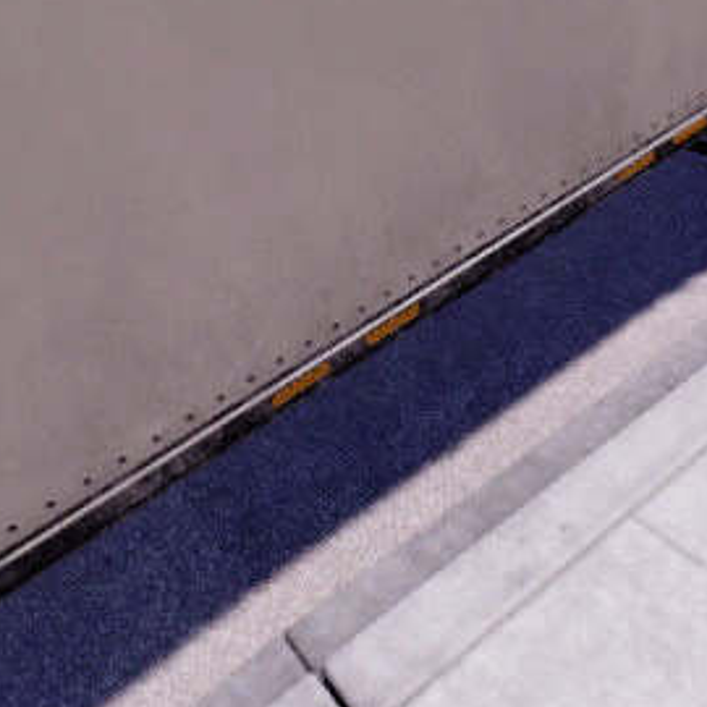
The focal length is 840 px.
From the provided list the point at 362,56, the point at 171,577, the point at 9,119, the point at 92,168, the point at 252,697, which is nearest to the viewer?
the point at 9,119

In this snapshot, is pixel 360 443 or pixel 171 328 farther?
pixel 360 443

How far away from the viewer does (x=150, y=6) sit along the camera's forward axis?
234 centimetres

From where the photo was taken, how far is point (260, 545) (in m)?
4.11

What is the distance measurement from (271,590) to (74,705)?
855 millimetres

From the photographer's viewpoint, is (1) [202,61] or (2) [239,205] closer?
(1) [202,61]

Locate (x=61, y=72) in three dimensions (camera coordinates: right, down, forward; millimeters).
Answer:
(-797, -788, 2303)

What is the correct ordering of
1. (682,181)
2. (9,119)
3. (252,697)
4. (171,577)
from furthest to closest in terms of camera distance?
(682,181)
(171,577)
(252,697)
(9,119)

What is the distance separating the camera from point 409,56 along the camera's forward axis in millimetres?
2842

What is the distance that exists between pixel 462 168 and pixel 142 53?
1.30m

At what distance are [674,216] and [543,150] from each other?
2.62 m

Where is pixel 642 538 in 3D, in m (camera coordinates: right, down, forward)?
(1.12, 0.68, 3.26)

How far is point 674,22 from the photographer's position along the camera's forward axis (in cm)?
347

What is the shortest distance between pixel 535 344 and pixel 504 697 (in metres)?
2.27

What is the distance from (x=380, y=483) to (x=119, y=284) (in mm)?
1977

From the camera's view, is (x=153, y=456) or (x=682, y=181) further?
(x=682, y=181)

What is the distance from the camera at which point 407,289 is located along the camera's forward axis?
327 cm

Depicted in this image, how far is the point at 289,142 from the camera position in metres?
2.74

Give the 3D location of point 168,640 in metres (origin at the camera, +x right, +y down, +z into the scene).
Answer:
(-0.75, 1.15, 3.87)

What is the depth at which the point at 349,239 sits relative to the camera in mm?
3032

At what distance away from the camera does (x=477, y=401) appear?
4523mm

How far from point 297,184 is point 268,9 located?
59 centimetres

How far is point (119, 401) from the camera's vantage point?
2.83 metres
